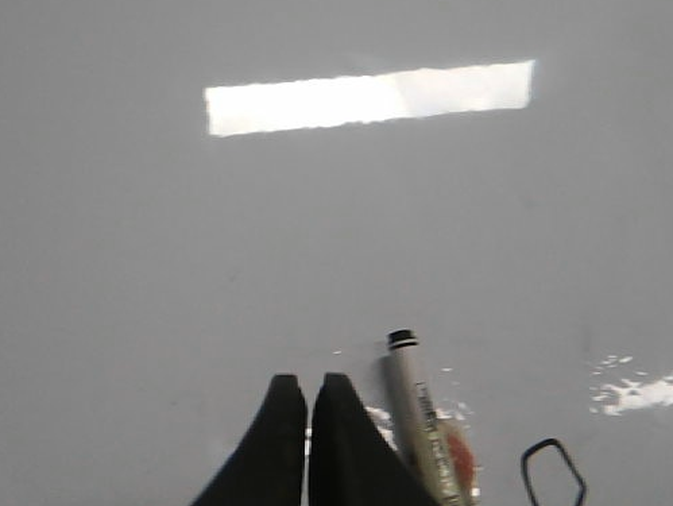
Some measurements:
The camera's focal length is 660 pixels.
* **range offset the spot at x=654, y=61 behind the spot at x=359, y=281:** 8.8 cm
* **range offset the spot at x=283, y=162 behind the spot at x=391, y=495:** 30.9 cm
* **range offset the spot at x=642, y=331 behind the spot at x=225, y=491:** 31.4 cm
* **the spot at x=579, y=476 range from camera:** 35.9 cm
* **the spot at x=579, y=476 ↔ the spot at x=391, y=495 distance:** 31.7 cm
* **distance between the spot at x=225, y=491 and the spot at x=642, y=331:** 36.6 cm
